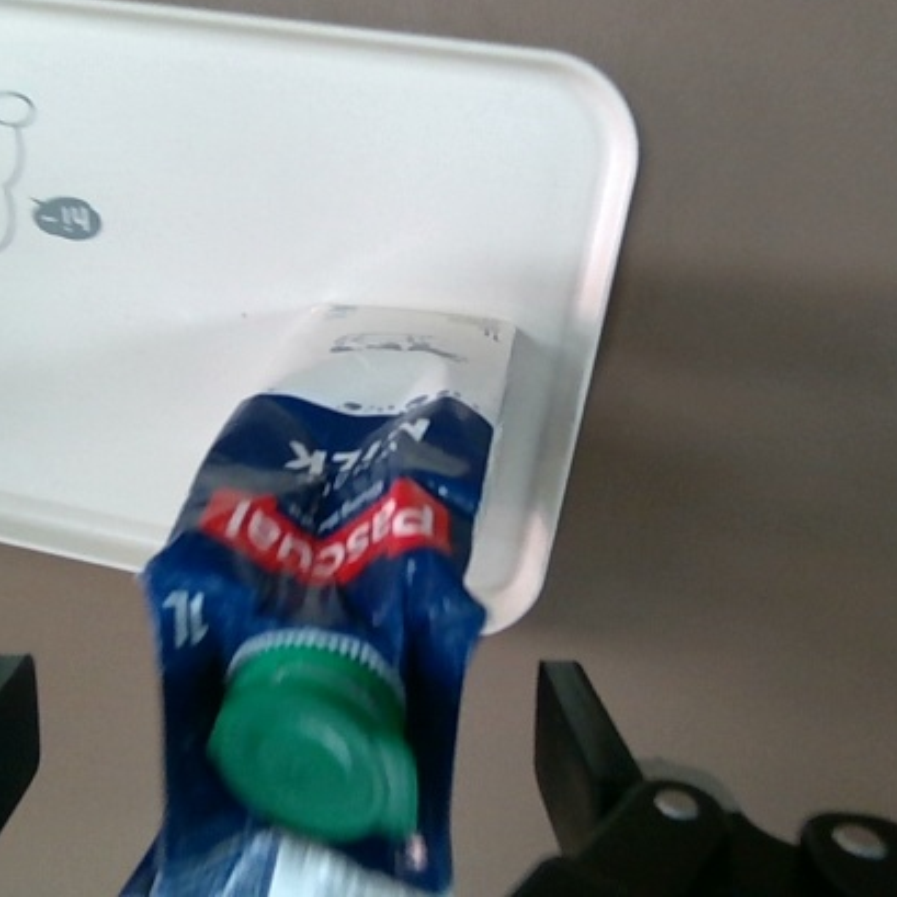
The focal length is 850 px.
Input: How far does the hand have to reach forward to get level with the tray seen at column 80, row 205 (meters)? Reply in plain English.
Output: Only counting the approach direction, the tray seen at column 80, row 205 is forward of the fingertip plane by 0.175m.
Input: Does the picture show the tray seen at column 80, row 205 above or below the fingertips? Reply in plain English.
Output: The tray seen at column 80, row 205 appears above the fingertips in the picture.
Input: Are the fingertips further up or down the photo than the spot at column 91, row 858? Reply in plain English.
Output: In the photo, the fingertips appear further up.
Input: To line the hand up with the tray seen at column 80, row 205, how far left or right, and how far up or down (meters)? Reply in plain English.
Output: Centering the claw on the tray seen at column 80, row 205 means moving it 0.092m left and 0.105m up.
